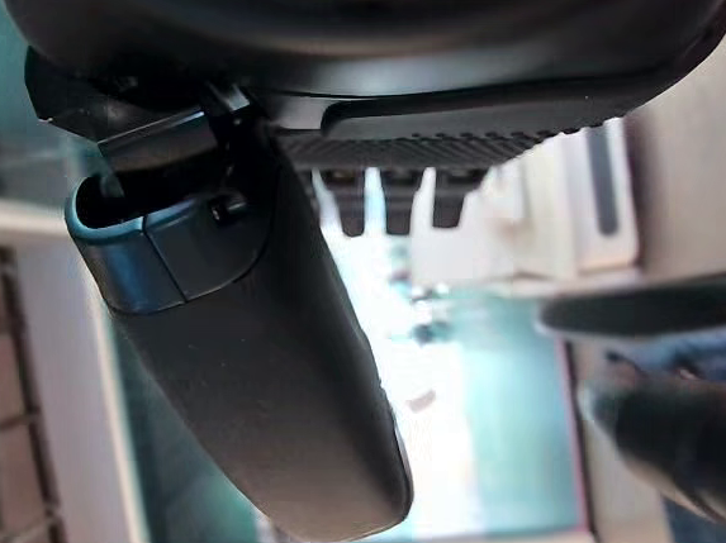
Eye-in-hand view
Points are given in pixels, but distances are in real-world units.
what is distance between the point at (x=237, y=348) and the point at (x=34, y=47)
around 1.8 inches
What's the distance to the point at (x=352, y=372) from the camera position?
around 2.7 inches
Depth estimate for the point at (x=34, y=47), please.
around 1.7 inches
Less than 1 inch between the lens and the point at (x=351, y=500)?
no
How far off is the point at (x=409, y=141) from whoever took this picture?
around 2.7 inches
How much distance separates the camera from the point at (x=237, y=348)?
around 2.4 inches
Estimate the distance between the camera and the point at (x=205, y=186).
around 2.0 inches
